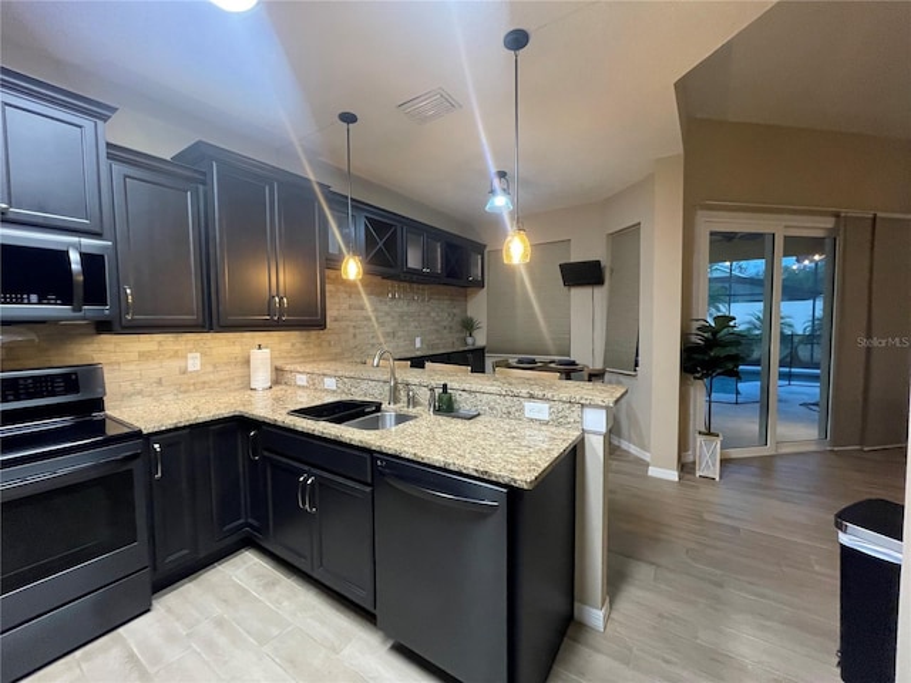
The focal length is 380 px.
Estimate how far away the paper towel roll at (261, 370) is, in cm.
289.6
